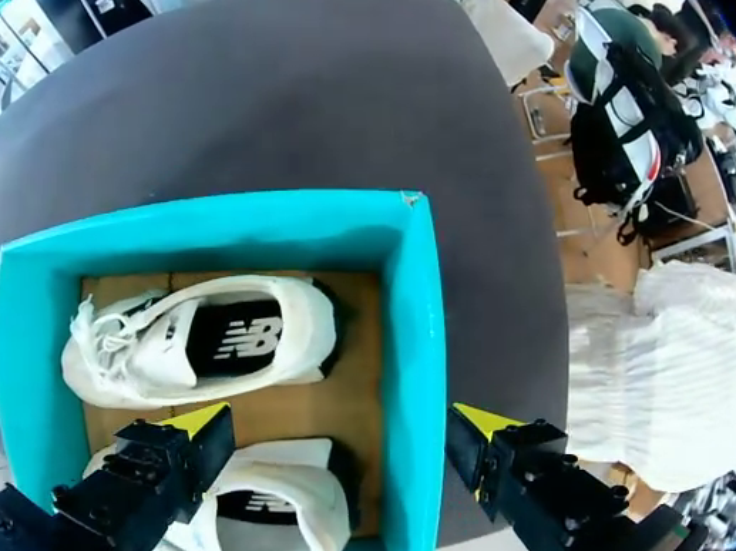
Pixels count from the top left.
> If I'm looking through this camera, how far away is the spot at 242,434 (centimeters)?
23.8 cm.
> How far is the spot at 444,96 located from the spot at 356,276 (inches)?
11.3 in.
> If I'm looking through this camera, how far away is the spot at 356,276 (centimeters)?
28.4 cm.
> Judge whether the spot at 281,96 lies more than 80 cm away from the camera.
Nope.
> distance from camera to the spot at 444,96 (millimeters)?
355 mm.
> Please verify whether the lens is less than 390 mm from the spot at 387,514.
Yep.
